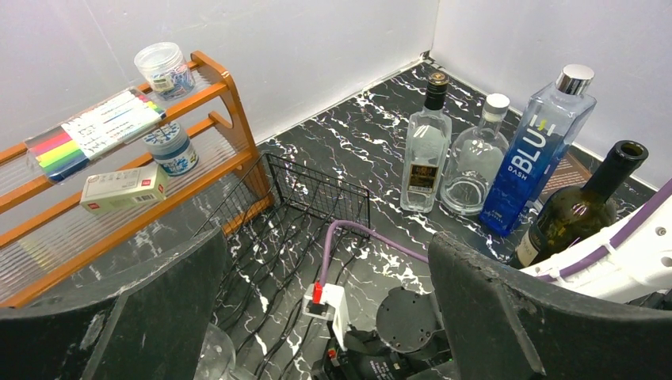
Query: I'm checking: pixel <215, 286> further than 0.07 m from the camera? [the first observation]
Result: yes
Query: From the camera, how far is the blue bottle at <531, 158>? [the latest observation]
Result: approx. 0.478 m
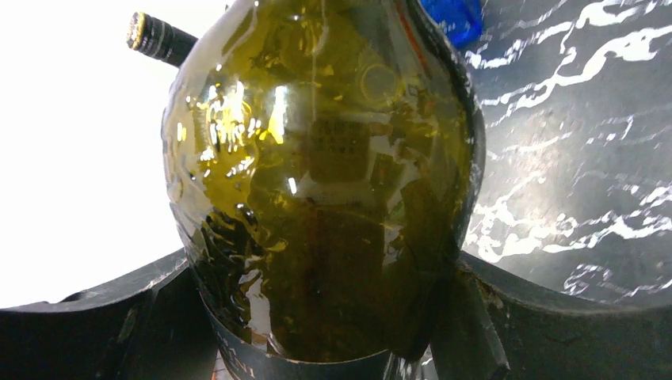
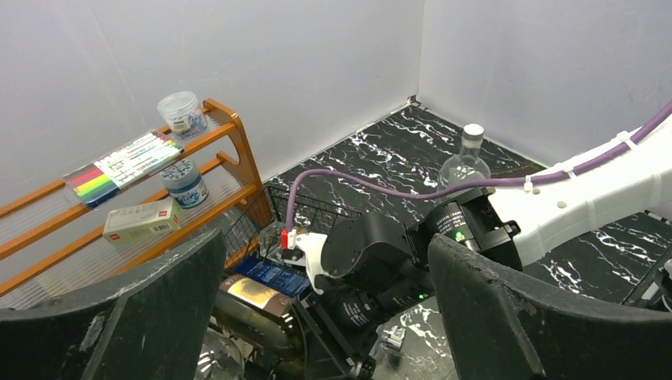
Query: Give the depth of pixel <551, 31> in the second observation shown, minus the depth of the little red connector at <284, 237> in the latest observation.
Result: -0.086 m
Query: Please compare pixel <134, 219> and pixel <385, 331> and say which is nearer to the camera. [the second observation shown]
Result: pixel <385, 331>
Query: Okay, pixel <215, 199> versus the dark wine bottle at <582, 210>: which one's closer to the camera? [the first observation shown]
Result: the dark wine bottle at <582, 210>
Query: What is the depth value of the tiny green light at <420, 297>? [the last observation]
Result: approx. 0.318 m
